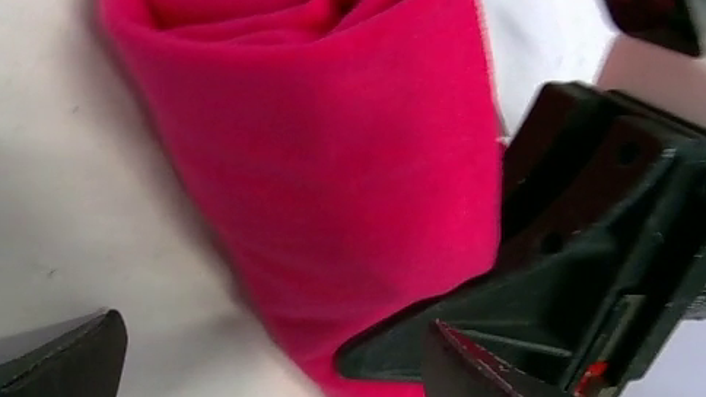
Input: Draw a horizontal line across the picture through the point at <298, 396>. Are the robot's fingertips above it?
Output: yes
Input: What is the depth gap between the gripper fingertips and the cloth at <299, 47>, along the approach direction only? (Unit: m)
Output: 0.021
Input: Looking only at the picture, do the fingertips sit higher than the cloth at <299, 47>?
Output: no
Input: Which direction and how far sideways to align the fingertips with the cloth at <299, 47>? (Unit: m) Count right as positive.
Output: 0.007
